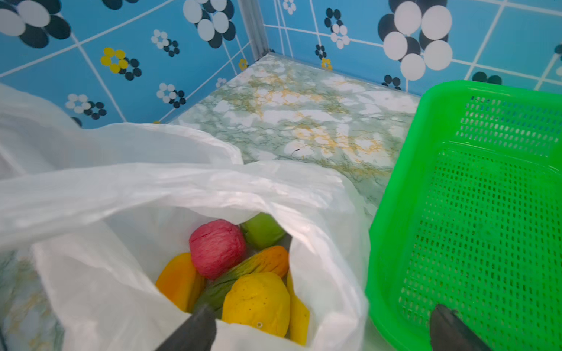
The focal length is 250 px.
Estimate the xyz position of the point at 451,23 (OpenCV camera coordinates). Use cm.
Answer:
(30.9, -26.0, 40.9)

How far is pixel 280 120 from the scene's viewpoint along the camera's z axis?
1.793 ft

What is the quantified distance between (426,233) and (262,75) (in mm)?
545

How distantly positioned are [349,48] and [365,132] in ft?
0.797

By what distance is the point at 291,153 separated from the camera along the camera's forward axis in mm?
477

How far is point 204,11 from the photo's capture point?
2.167 ft

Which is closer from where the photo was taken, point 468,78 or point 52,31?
point 468,78

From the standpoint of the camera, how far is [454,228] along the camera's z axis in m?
0.310

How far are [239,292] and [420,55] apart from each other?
0.524 m

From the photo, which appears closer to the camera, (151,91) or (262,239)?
(262,239)

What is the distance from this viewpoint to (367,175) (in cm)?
40.7

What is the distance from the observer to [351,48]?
58.4 cm

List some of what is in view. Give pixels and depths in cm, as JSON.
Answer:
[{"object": "fruit", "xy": [257, 303], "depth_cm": 24.8}]

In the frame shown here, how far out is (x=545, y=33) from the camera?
322 millimetres

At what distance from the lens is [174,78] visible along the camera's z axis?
0.678m

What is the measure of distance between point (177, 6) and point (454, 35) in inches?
23.60

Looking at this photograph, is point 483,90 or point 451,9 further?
point 451,9

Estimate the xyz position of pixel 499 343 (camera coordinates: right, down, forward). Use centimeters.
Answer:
(23.1, 16.8, 22.9)
